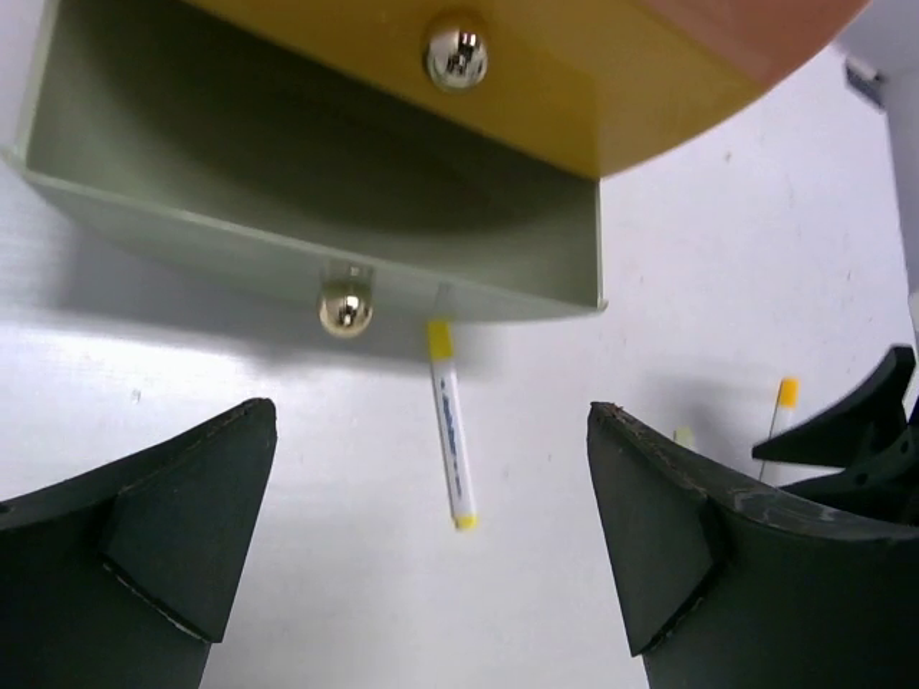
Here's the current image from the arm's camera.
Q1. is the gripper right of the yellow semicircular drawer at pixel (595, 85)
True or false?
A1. False

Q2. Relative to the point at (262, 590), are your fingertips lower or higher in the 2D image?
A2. Higher

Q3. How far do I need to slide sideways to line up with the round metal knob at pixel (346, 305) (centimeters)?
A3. Left 3 cm

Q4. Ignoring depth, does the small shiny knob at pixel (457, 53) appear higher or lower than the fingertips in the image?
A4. Higher

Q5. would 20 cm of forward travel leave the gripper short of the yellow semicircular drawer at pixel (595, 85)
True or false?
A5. False

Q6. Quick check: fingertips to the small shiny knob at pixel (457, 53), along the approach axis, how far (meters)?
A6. 0.09 m

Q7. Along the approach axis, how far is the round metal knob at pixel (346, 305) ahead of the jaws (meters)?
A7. 0.07 m

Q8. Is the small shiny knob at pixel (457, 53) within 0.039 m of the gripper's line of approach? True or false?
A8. False

